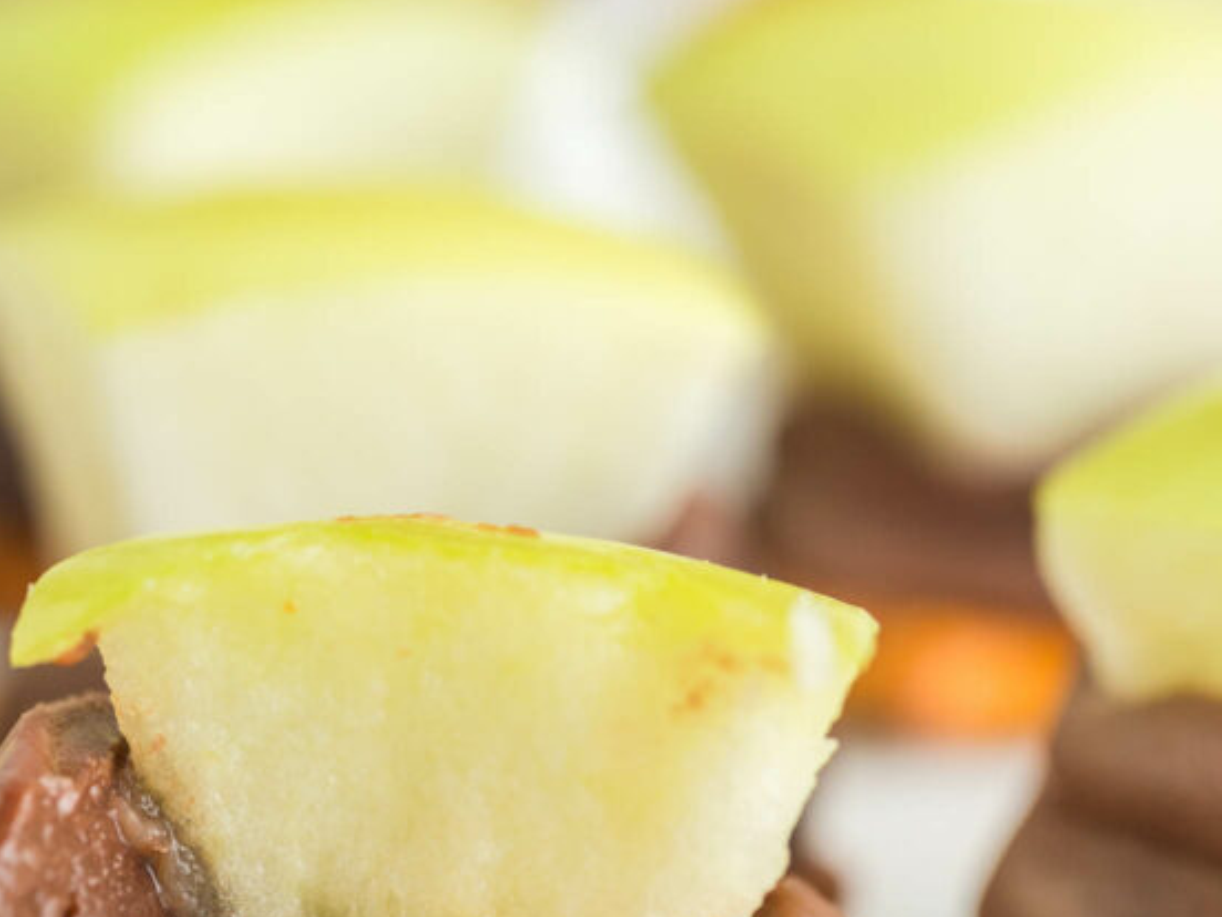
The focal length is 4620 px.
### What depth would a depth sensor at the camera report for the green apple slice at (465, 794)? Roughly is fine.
5 inches

